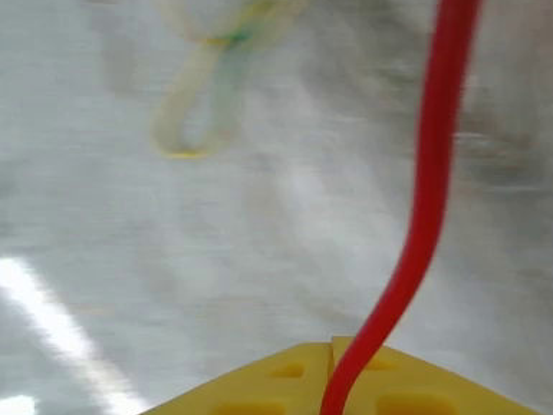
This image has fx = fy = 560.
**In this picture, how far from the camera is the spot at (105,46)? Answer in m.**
0.284 m.

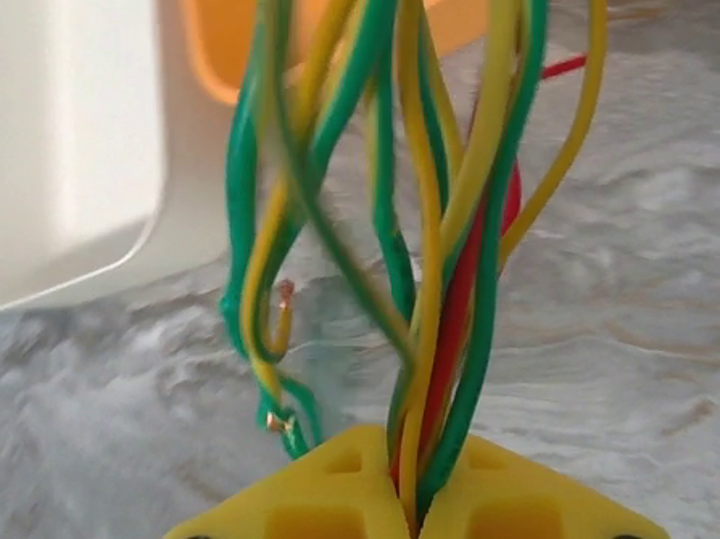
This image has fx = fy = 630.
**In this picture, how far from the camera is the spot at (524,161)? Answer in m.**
0.289 m.

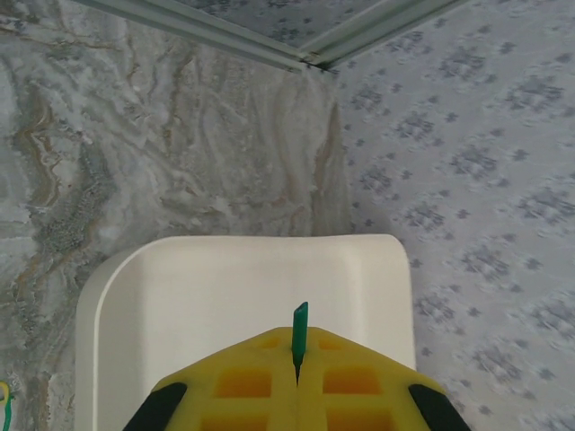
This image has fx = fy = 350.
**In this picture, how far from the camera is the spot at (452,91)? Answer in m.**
0.414 m.

